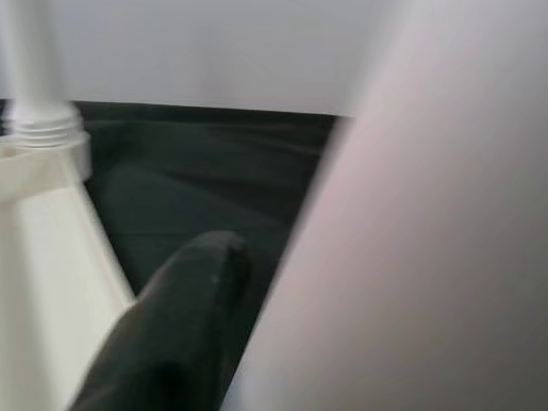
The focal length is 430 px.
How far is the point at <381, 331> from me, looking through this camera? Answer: 64 mm
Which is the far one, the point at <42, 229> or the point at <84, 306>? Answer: the point at <42, 229>
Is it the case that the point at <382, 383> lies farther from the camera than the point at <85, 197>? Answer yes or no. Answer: no
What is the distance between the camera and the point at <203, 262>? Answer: 73 mm
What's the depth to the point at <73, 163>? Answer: 326 mm
